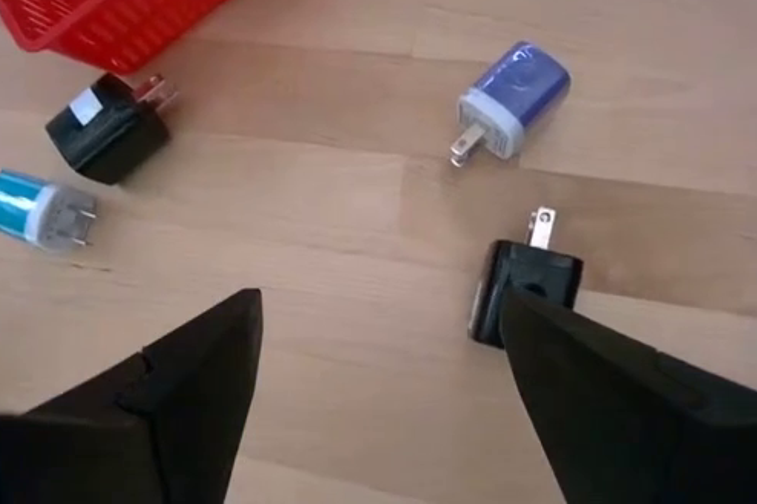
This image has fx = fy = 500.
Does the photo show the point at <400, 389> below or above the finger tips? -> Below.
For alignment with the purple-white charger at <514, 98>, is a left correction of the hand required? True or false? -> False.
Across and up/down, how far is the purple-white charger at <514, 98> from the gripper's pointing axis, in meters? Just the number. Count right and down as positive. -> (0.055, -0.034)
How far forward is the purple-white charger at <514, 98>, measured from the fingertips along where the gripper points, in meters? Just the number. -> 0.098
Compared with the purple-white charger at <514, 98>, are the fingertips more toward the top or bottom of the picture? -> Bottom.
